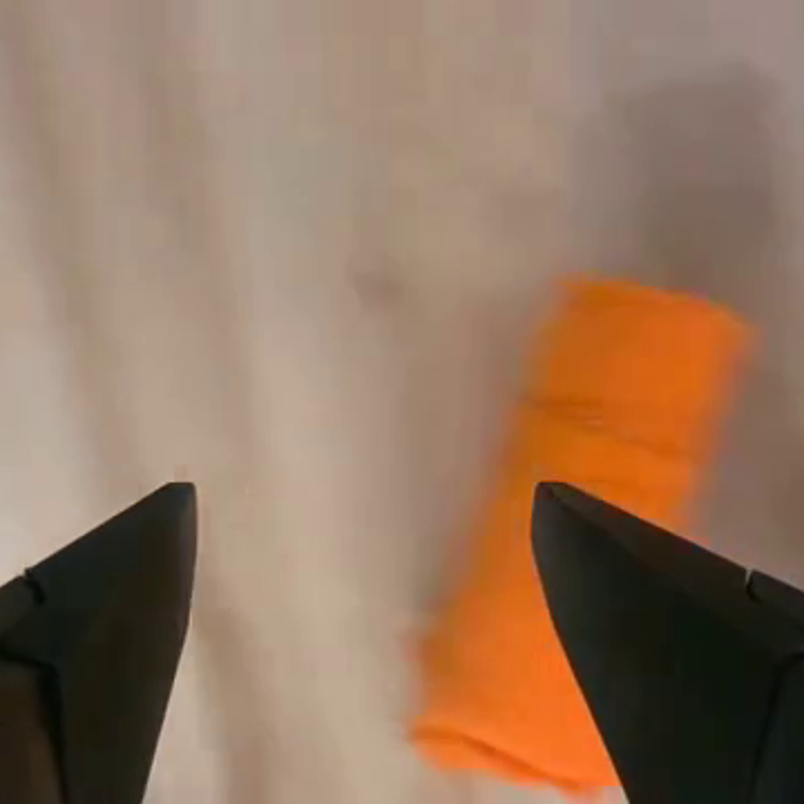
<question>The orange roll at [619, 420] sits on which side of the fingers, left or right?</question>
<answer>Right</answer>
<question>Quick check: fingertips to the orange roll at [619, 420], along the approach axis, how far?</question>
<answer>About 6.1 cm</answer>
